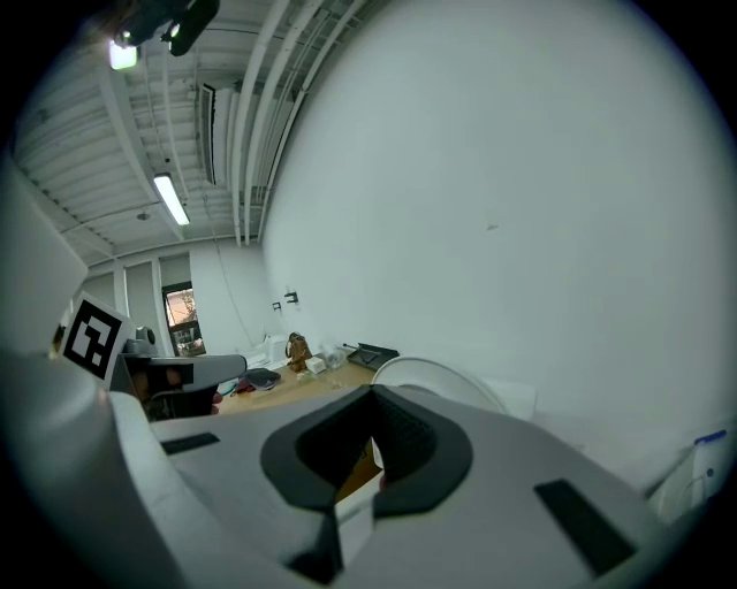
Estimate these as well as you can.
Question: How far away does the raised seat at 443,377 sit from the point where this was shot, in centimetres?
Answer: Approx. 26.2 centimetres

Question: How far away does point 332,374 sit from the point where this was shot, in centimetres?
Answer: Approx. 72.1 centimetres

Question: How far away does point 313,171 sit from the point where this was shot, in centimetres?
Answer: Approx. 95.0 centimetres

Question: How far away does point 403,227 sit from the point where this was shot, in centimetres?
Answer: Approx. 53.4 centimetres

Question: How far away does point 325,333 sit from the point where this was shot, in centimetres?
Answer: Approx. 122.1 centimetres

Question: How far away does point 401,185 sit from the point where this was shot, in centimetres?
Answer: Approx. 50.1 centimetres

